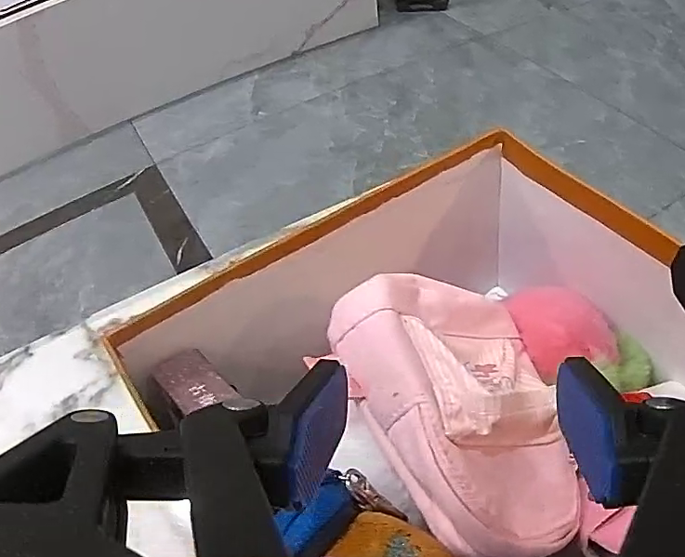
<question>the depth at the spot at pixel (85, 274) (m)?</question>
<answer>1.09 meters</answer>
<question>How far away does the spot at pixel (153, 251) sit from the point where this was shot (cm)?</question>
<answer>111 centimeters</answer>
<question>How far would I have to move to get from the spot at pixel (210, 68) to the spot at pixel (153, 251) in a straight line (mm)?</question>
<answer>516 millimeters</answer>
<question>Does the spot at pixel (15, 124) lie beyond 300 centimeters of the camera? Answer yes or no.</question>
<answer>no</answer>
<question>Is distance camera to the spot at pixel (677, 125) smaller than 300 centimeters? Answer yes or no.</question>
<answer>yes</answer>
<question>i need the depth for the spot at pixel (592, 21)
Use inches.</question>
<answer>59 inches</answer>
